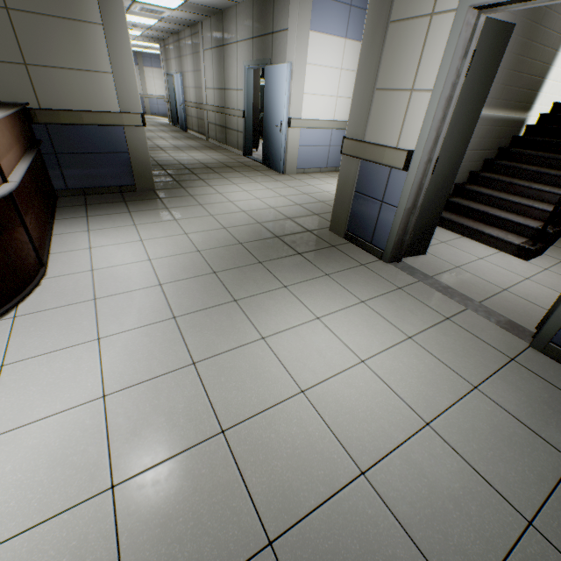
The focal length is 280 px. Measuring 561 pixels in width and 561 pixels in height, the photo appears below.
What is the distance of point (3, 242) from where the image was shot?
2.04 meters

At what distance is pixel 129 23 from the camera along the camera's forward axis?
9547 millimetres

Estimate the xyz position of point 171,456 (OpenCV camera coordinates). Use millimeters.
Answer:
(-518, 834, 1331)

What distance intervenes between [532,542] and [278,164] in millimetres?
6545

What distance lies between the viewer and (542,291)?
2865 millimetres

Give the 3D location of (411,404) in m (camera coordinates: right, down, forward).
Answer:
(0.77, 0.73, 1.66)

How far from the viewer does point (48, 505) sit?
114cm

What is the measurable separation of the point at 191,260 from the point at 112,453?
187 centimetres

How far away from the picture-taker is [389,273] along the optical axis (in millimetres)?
2949

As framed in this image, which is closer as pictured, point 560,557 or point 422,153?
point 560,557

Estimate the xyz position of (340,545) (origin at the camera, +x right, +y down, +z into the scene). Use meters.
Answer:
(0.24, 1.04, 1.10)

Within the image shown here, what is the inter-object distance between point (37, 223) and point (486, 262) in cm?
489

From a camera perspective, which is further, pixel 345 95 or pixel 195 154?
pixel 195 154

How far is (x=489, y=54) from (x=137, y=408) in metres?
3.65

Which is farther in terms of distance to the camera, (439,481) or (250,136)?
(250,136)

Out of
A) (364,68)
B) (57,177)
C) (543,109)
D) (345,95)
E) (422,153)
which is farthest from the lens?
(345,95)

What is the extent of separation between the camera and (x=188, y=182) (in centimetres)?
538

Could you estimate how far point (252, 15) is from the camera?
6.27 m

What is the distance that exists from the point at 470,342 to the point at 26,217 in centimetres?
382

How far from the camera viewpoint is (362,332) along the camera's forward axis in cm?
215

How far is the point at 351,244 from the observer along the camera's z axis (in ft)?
11.5

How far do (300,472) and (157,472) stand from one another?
2.14ft

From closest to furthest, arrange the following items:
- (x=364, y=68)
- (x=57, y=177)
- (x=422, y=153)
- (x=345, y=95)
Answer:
(x=422, y=153), (x=364, y=68), (x=57, y=177), (x=345, y=95)
